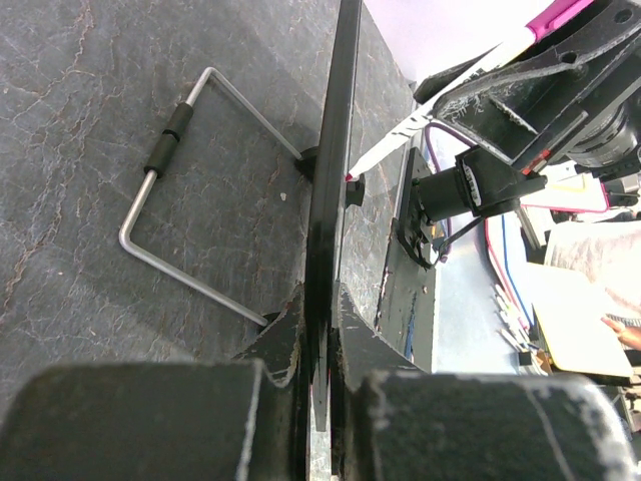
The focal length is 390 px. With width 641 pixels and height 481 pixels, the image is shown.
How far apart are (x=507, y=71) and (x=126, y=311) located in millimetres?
233

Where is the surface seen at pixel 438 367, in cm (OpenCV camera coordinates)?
(13.2, 14.9, 46.5)

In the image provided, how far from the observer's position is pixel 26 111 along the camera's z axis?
17.2cm

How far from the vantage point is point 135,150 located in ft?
0.692

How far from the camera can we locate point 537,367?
791 millimetres

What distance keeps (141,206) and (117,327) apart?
0.063m

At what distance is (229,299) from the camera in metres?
0.236

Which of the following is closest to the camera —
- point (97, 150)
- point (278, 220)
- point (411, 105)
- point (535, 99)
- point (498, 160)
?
point (97, 150)

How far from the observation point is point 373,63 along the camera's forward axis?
566mm

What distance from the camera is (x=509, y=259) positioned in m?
0.883

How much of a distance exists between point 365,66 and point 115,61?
0.388 m

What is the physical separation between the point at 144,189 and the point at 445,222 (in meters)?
0.503

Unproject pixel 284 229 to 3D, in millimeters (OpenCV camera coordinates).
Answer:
(-32, -9, 298)

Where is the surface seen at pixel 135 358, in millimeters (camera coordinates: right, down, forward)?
(-89, 55, 182)

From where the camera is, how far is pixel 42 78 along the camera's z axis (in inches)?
7.13

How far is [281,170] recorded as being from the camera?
316mm

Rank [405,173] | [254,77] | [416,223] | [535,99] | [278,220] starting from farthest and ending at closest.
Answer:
[405,173] > [416,223] > [254,77] > [278,220] > [535,99]

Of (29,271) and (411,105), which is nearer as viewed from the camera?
(29,271)

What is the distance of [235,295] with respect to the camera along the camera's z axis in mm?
242

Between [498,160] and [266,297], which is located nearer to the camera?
[266,297]

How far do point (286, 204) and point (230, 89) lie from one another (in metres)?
0.094

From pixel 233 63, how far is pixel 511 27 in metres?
0.537

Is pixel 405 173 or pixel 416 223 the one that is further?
pixel 405 173
